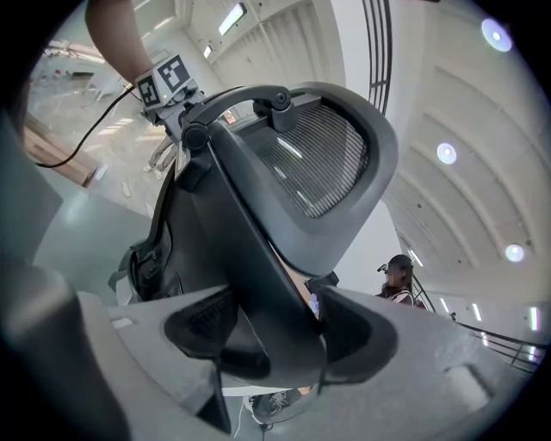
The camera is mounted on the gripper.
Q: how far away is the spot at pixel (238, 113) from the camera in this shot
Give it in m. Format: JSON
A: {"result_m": 4.61}
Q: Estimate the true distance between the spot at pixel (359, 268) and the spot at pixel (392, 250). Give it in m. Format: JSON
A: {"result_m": 1.05}
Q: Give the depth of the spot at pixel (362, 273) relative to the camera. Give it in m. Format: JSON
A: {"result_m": 2.72}
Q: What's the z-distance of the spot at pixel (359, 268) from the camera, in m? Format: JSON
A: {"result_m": 2.80}
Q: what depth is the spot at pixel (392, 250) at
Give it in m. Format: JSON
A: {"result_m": 2.68}
